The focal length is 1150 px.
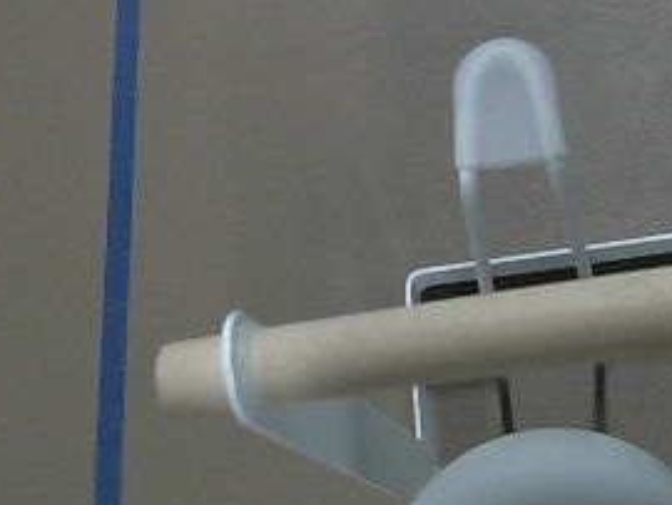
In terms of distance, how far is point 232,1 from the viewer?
1.411 feet

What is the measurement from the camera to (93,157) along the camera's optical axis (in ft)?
1.400

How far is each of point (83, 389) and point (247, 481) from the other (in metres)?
0.070

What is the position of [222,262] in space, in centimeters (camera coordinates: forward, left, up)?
(39.8, 3.9, -0.3)

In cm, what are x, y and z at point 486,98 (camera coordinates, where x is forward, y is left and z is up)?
(21.5, -2.8, 2.9)

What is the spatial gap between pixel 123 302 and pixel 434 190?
0.116 metres

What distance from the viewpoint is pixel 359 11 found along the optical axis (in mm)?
413

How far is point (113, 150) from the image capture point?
425 mm

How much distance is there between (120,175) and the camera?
421 millimetres

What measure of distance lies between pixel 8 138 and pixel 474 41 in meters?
0.180

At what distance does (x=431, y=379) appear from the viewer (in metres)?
0.188

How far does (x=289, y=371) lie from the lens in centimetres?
19.2

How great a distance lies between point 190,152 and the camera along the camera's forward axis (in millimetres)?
415

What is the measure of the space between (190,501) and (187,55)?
0.163 metres

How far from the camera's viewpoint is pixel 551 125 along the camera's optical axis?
0.210 meters

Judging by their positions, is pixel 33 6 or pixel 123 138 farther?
pixel 33 6

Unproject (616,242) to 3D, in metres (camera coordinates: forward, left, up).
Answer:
(0.353, -0.086, 0.003)

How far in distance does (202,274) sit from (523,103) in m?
0.207

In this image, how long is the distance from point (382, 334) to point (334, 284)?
19.5 centimetres
